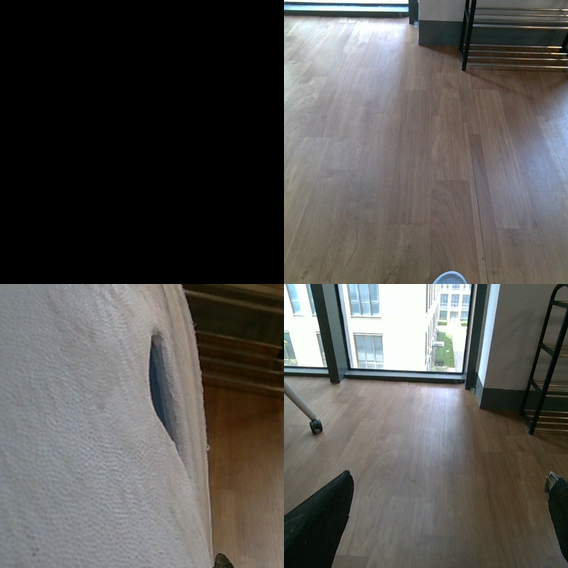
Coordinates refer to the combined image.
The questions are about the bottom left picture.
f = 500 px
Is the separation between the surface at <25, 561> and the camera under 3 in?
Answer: Yes.
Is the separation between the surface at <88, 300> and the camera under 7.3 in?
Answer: Yes.
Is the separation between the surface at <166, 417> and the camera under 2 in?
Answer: No.
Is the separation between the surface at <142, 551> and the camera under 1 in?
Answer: No.
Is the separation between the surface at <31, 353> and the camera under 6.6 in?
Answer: Yes.
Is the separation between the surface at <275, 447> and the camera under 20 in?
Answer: No.
